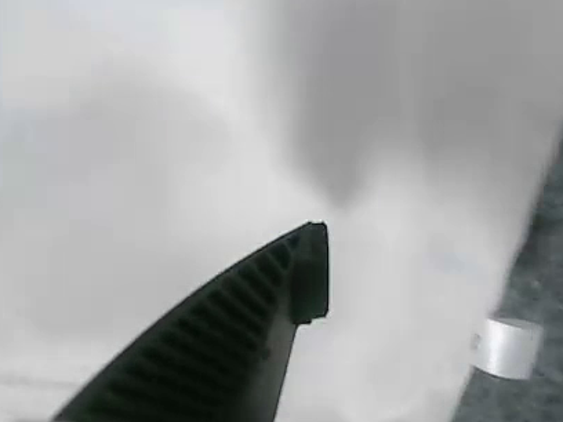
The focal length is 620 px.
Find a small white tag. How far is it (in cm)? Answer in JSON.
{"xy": [508, 346], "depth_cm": 15.5}
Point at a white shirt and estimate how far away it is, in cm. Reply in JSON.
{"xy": [233, 46], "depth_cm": 14.4}
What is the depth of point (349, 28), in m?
0.139
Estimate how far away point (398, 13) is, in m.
0.137
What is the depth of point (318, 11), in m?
0.139
